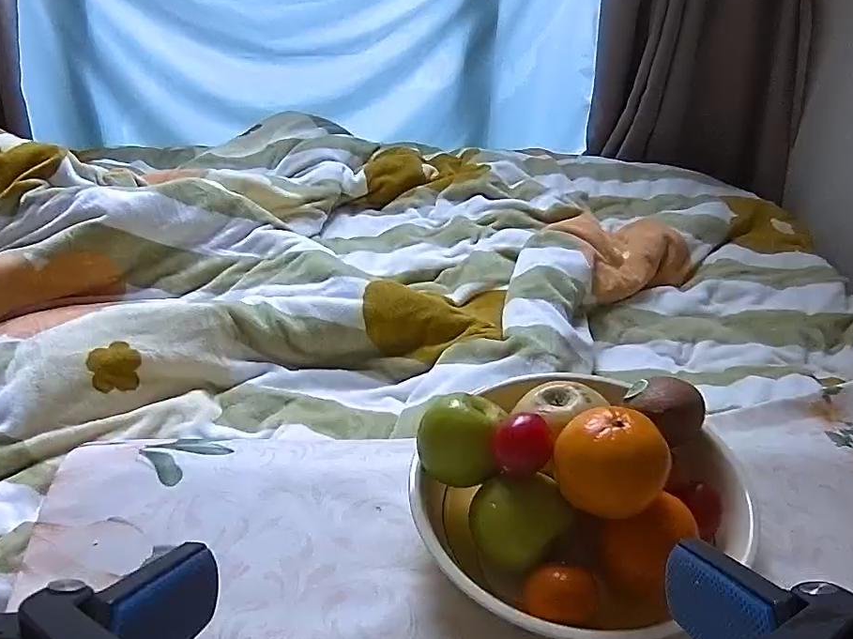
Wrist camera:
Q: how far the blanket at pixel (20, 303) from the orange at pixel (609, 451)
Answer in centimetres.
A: about 76.6 cm
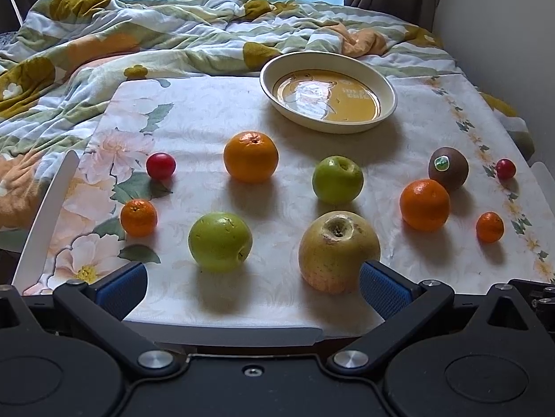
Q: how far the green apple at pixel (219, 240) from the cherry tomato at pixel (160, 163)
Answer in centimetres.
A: about 12.8 cm
